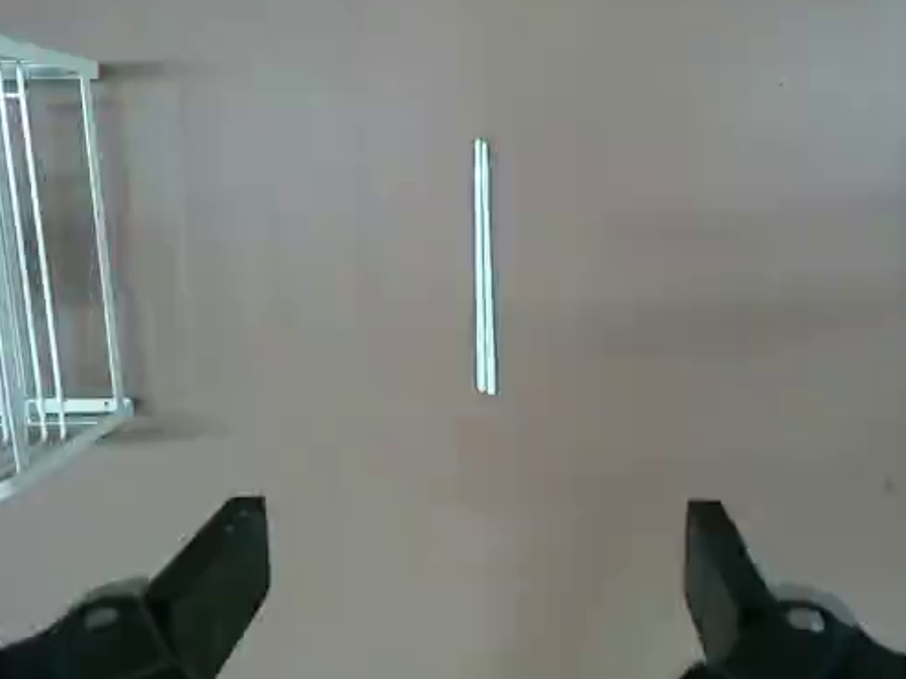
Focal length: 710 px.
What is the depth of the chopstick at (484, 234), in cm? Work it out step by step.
Real span ~ 23.1 cm
Edges: (483, 138), (486, 393)
Apparent span = sqrt((486 - 483)**2 + (393 - 138)**2) = 255 px
Depth = focal length * real span / apparent span = 710 * 23.1 / 255 = 64.3 cm
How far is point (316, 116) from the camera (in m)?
0.620
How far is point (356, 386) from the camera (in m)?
0.655
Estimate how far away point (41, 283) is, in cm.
62.9
